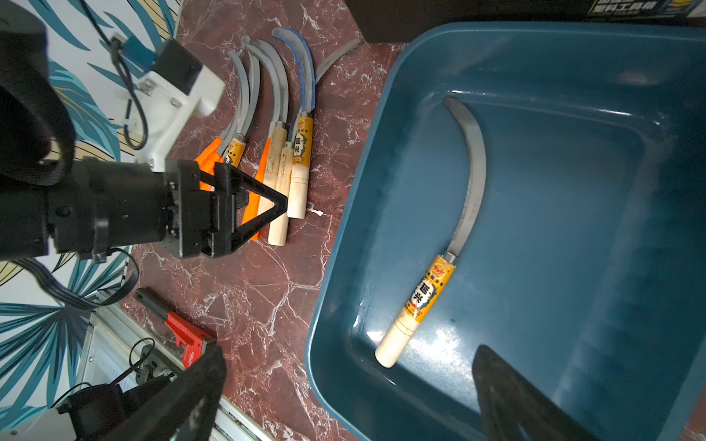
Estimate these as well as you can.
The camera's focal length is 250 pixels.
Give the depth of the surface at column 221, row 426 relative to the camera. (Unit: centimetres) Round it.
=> around 39 centimetres
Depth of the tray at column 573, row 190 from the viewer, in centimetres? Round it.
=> around 23 centimetres
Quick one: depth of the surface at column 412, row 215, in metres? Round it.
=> around 0.28 metres
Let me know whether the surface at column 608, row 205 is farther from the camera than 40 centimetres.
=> no
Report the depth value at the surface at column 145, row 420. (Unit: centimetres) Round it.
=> around 6 centimetres
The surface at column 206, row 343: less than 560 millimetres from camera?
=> yes
